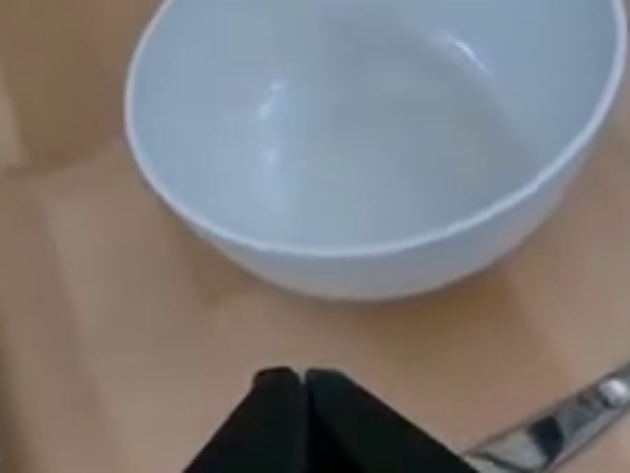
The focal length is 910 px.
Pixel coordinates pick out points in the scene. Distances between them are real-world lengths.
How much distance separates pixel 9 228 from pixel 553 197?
221mm

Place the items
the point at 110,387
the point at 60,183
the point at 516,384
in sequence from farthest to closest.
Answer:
the point at 60,183
the point at 110,387
the point at 516,384

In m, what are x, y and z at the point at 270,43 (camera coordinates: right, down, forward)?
(-0.017, -0.070, 0.330)

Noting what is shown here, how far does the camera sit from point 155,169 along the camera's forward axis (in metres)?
0.271

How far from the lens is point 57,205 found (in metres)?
0.367

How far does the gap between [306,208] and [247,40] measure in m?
0.064

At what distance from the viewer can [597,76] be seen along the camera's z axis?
0.880ft

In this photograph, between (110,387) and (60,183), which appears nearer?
(110,387)

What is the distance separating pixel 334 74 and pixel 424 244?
0.400ft

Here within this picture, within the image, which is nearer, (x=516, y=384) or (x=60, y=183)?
(x=516, y=384)

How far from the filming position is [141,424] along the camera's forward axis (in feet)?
0.996

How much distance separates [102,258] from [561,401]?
0.570 ft

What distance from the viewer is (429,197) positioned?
1.054 ft

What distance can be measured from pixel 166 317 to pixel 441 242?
0.127 meters

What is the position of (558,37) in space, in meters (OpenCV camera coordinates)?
(0.074, -0.062, 0.297)

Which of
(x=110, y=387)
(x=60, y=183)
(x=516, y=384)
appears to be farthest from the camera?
(x=60, y=183)

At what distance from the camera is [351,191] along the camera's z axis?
1.063ft

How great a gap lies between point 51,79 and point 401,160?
0.181 metres

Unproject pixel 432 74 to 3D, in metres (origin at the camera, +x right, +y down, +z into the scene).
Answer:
(0.041, -0.058, 0.337)

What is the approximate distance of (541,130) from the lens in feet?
1.008

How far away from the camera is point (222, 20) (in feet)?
1.049

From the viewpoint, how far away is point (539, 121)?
1.013ft
